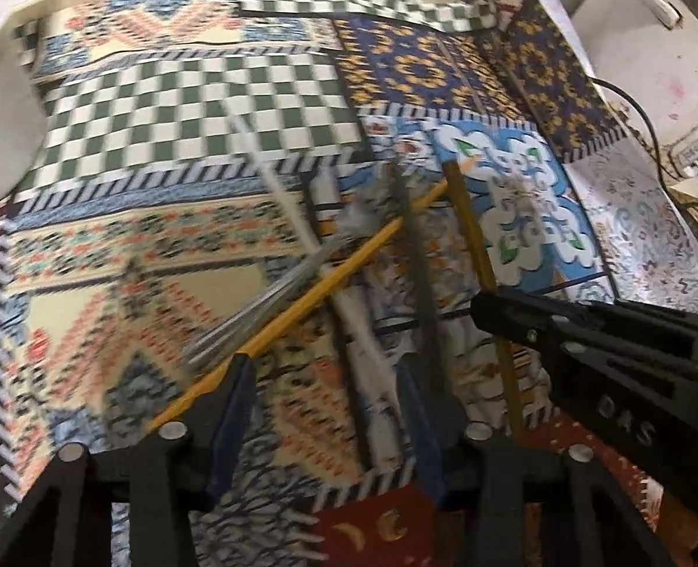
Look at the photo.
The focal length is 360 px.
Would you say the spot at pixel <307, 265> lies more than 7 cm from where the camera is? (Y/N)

Y

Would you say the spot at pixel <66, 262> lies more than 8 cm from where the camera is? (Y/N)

Y

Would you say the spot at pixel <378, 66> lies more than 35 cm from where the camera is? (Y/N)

N

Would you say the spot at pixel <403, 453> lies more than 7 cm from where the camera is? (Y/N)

Y

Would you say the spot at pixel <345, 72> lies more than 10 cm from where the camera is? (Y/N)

Y

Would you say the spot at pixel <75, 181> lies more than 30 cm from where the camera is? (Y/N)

N

